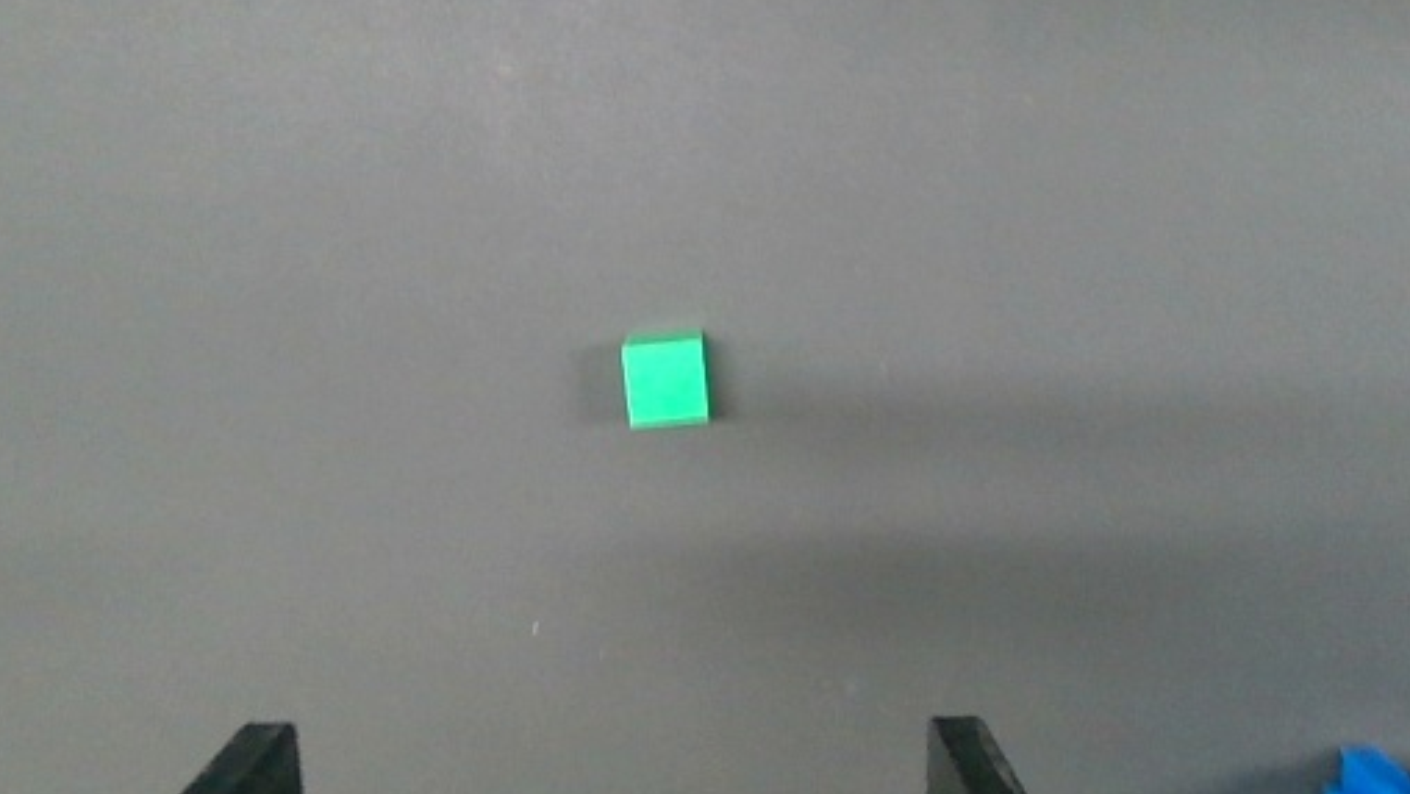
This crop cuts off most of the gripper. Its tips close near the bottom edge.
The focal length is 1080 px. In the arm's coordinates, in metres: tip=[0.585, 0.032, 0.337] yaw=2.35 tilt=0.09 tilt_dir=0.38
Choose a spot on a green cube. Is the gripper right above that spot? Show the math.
Green cube: pixel (661, 365)
Where the gripper would land: (689, 394)
Offset right in the image ≈ -0.012 m
Offset up in the image ≈ 0.013 m
Image right, in the arm's axes = (cos(yaw), sin(yaw)) = (cos(2.35), sin(2.35)) = (-0.703, 0.711)
Image up, in the arm's axes = (-sin(yaw), cos(yaw)) = (-0.711, -0.703)
Move = offset right · image right + offset up · image up = -0.012 · (-0.703, 0.711) + 0.013 · (-0.711, -0.703) = (-0.001, -0.018) m
Goal = tip + move = (0.585, 0.032) + (-0.001, -0.018) = (0.584, 0.014) m
Length of the move = √((-0.001)² + (-0.018)²) = 0.018 m
Lined up (within 0.02 m)? 0.018 < 0.02, so yes
